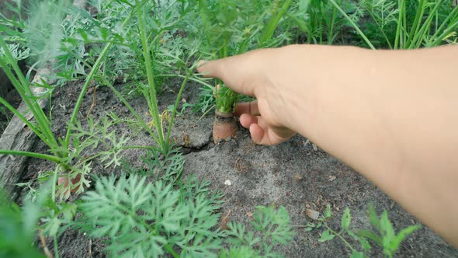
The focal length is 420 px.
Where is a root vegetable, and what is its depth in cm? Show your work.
Pixel: (224, 128)
Edge pixels: (213, 138), (234, 119)
Size in pixels = √((234 - 213)² + (138 - 119)²) = 28 px
Physical size ≈ 4.2 cm
Depth = focal length × physical size / size in pixels = 420 × 4.2 / 28 = 63.0 cm
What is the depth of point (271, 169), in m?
0.594
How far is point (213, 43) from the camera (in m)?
0.485
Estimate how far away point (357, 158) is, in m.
0.407
